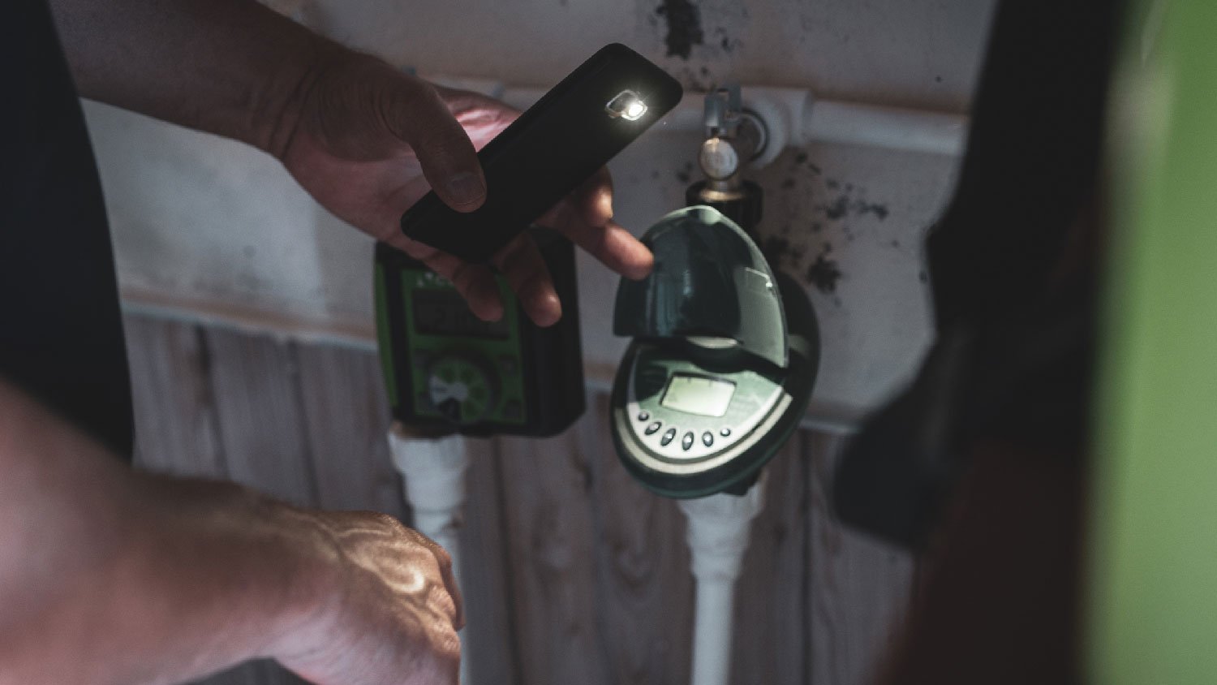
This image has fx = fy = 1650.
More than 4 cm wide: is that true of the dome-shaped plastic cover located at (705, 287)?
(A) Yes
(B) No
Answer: (A)
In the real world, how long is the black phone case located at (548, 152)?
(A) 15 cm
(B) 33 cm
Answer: (A)
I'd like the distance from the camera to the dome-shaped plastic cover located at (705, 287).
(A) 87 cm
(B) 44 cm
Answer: (A)
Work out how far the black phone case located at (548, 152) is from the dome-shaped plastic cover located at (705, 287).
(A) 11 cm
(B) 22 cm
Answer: (A)
